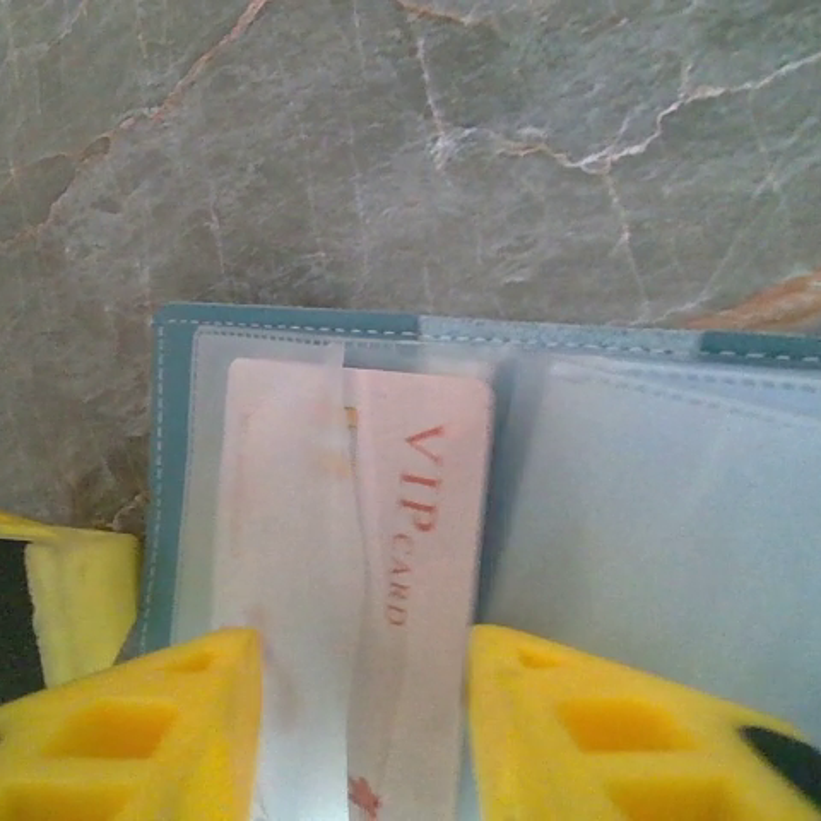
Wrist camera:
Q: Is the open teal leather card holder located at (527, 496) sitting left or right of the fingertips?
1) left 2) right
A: 2
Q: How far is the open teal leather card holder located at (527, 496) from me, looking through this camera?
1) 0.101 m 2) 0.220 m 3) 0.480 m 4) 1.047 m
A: 1
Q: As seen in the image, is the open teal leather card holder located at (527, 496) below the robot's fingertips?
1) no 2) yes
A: 1
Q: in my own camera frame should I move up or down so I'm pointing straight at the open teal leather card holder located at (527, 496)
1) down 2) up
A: 2
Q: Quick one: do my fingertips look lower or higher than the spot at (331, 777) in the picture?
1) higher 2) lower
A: 1
